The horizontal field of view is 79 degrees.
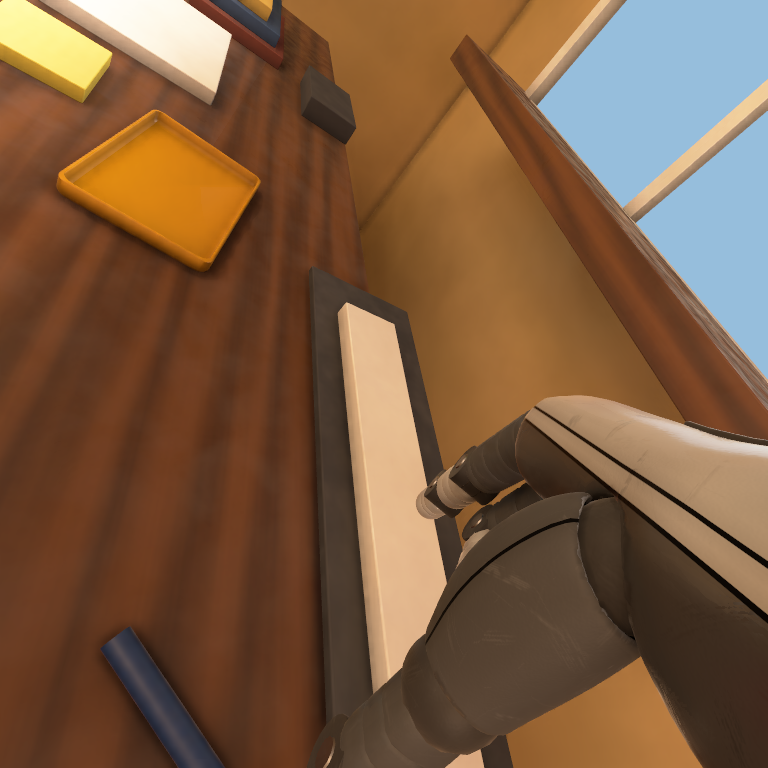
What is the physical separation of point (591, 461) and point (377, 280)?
183.2 centimetres

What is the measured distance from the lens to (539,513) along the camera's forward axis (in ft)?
0.28

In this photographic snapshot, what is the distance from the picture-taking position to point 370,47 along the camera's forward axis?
5.330 feet

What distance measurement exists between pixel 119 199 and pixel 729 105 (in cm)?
88.1

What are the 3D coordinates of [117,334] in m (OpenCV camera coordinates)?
(-0.208, -0.039, 0.364)

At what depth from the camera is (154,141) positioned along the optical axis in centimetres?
53.6

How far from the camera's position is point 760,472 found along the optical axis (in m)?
0.06

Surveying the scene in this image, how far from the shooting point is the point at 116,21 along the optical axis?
1.999 feet

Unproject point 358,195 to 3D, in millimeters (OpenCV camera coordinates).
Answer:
(-112, -825, 2038)

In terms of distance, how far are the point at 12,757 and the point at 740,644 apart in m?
0.29

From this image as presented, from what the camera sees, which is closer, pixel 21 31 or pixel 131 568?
pixel 131 568

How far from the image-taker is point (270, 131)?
752 millimetres

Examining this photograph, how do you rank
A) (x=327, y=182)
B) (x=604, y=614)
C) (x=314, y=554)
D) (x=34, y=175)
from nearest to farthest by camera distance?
(x=604, y=614) → (x=314, y=554) → (x=34, y=175) → (x=327, y=182)

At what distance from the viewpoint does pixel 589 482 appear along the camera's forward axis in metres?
0.09

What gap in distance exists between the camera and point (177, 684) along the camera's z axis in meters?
0.26

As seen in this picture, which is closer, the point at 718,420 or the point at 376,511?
the point at 376,511

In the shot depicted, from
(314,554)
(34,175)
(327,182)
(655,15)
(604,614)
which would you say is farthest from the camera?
(655,15)

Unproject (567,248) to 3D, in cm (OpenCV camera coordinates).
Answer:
(43.7, -32.3, 110.9)

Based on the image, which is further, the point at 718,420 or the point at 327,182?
the point at 327,182

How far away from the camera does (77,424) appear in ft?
1.00

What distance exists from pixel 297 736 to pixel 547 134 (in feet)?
2.77

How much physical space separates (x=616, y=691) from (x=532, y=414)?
852 mm
